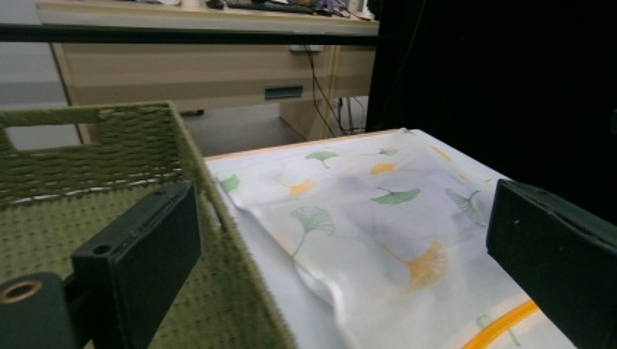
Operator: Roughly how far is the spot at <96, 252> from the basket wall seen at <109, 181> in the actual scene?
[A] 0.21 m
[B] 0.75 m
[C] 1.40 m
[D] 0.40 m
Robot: [D] 0.40 m
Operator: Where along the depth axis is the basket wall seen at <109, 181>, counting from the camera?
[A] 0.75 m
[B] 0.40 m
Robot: [B] 0.40 m
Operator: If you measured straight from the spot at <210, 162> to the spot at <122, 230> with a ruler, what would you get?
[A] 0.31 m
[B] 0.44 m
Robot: [B] 0.44 m
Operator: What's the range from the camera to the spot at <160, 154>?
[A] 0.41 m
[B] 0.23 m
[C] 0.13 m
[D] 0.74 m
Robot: [A] 0.41 m
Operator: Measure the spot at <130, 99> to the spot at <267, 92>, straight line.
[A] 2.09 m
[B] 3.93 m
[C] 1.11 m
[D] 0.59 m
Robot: [D] 0.59 m
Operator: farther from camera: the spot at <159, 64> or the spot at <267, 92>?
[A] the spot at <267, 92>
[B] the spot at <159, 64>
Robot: [A] the spot at <267, 92>
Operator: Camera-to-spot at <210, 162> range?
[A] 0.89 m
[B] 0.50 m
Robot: [B] 0.50 m
